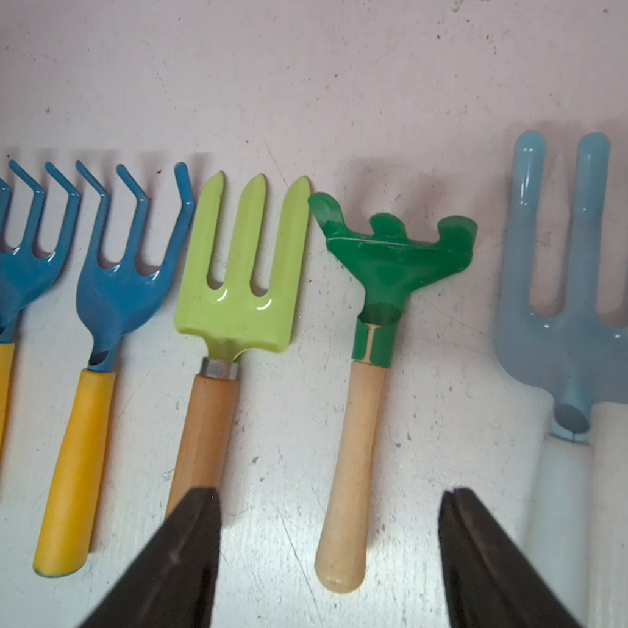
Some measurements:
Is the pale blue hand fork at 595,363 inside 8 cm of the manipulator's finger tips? no
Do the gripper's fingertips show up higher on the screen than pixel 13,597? yes
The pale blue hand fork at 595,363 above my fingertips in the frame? yes
